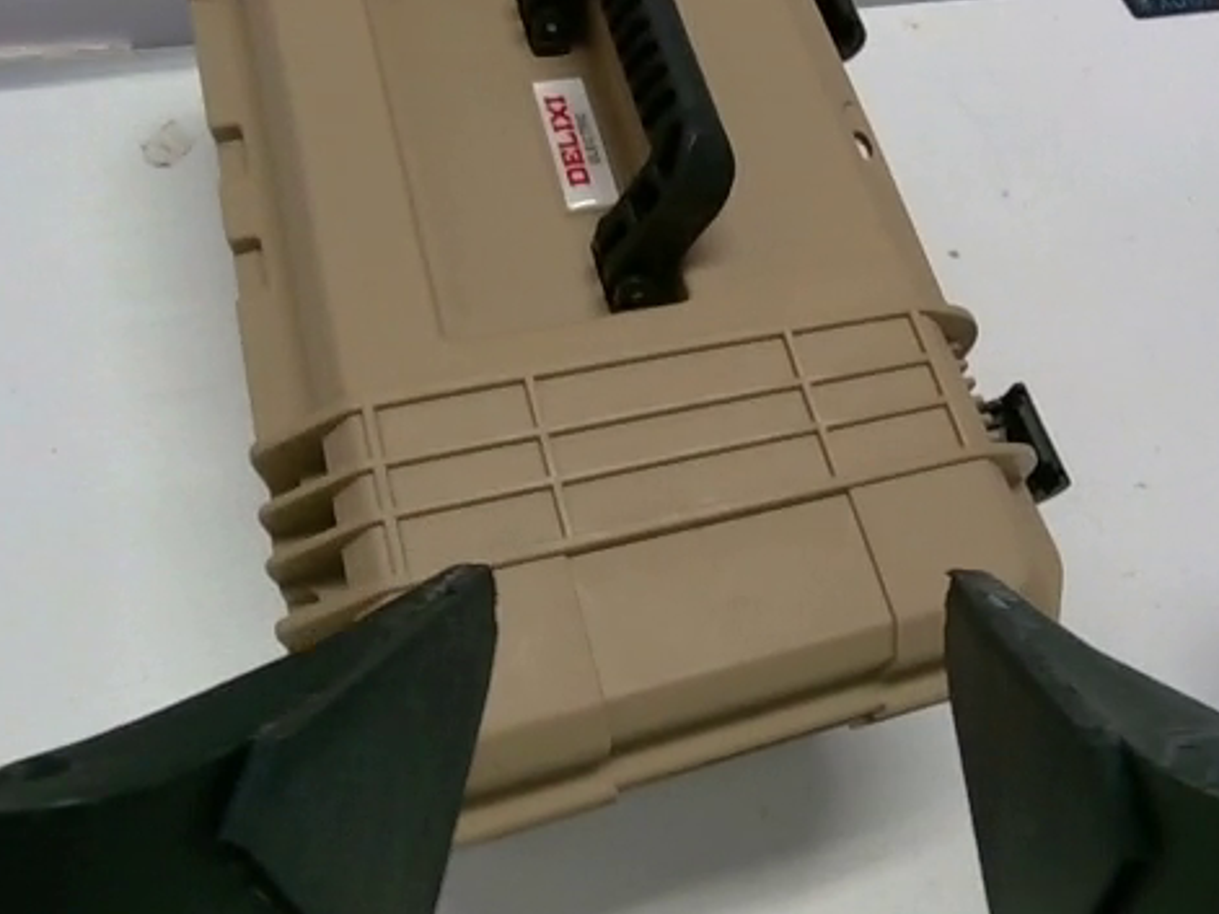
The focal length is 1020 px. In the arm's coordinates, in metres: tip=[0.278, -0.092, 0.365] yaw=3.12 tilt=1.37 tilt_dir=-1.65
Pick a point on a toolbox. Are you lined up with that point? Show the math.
Toolbox: at (591, 366)
Where the gripper would land if it went straight down: (579, 794)
Offset right in the image ≈ -0.012 m
Offset up in the image ≈ 0.118 m
Image right, in the arm's axes = (cos(yaw), sin(yaw)) = (cos(3.12), sin(3.12)) = (-1.000, 0.022)
Image up, in the arm's axes = (-sin(yaw), cos(yaw)) = (-0.022, -1.000)
Move = offset right × image right + offset up × image up = -0.012 × (-1.000, 0.022) + 0.118 × (-0.022, -1.000) = (0.009, -0.118) m
New position = tip + move = (0.278, -0.092) + (0.009, -0.118) = (0.287, -0.210) m
Distance to move = √(0.009² + (-0.118)²) = 0.118 m
Lined up (within 0.02 m)? 0.118 ≥ 0.02, so no
